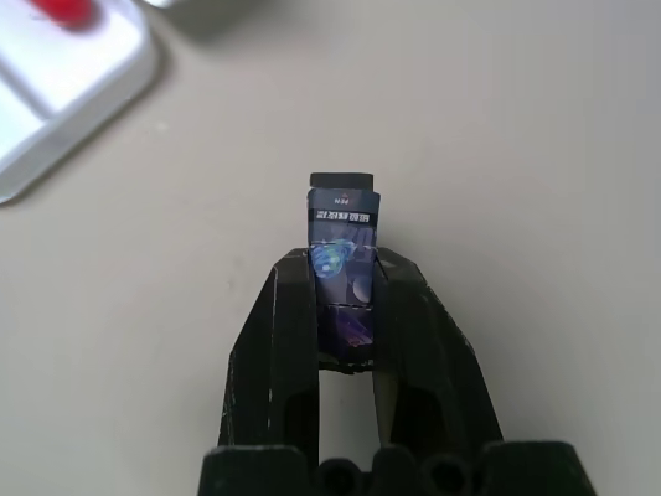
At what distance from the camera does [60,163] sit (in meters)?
0.155

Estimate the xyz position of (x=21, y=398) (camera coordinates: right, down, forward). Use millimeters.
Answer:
(-92, 45, 140)

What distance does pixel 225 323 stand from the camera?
153 millimetres

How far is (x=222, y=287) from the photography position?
0.507 feet

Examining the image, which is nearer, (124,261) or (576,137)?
(124,261)

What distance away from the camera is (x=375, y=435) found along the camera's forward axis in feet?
0.515

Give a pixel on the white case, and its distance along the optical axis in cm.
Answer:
(67, 114), 14.7 cm

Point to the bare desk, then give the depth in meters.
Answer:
(557,215), 0.174 meters

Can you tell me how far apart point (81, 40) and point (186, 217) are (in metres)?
0.073

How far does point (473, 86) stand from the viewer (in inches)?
6.98

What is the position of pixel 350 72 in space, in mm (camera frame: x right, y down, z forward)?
(7, -62, 172)

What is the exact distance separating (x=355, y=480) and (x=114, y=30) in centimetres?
16.5

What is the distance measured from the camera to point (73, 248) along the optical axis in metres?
0.150

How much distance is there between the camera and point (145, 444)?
0.143 meters

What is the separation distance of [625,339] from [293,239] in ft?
0.381

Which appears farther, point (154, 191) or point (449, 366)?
point (154, 191)

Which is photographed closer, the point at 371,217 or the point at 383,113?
the point at 371,217

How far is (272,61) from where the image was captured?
0.170 m
